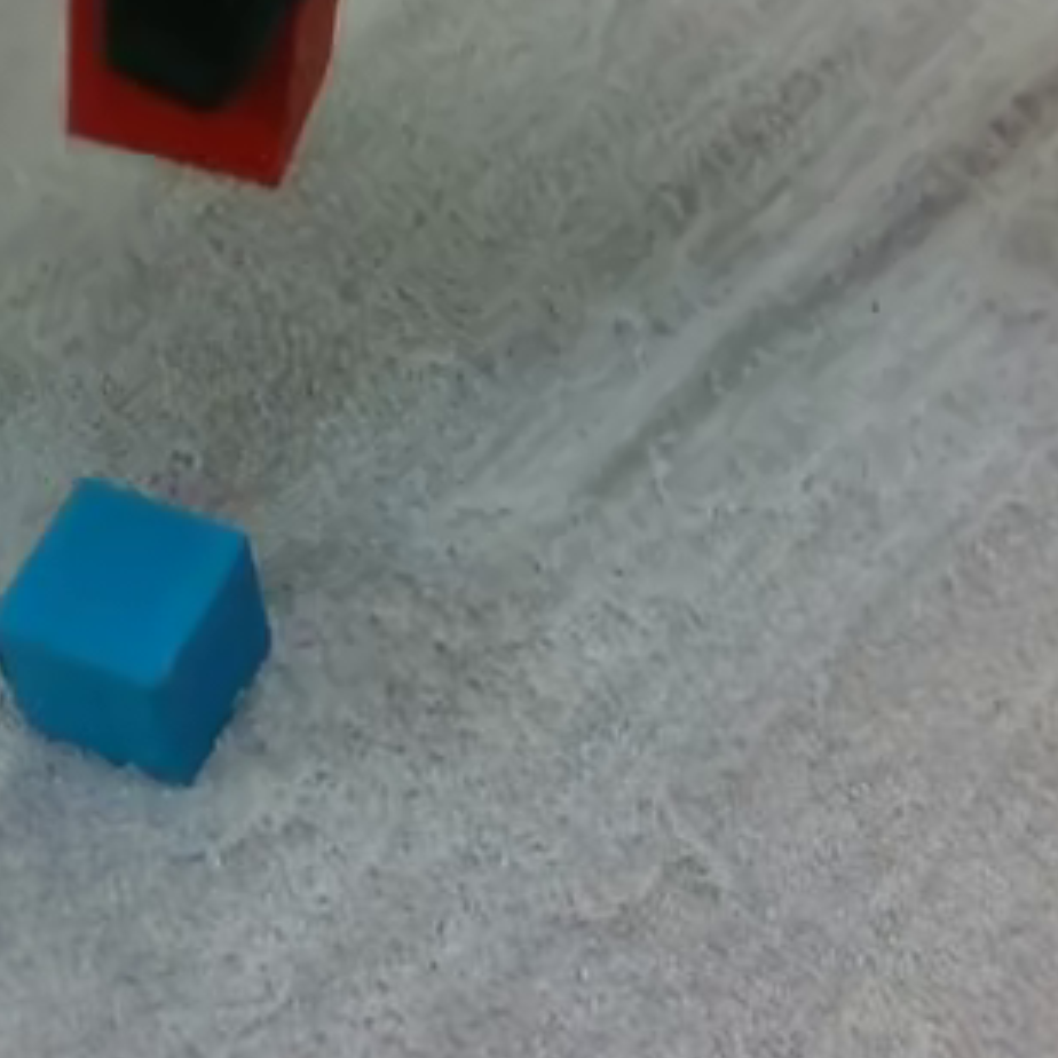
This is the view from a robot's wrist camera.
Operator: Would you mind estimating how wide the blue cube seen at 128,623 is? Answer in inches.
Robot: 2.2 inches
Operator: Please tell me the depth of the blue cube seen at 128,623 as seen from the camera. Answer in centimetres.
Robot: 40.8 centimetres
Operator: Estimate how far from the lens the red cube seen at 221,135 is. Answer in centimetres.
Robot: 35.6 centimetres
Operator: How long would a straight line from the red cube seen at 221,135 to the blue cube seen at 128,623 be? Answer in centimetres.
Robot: 10.4 centimetres
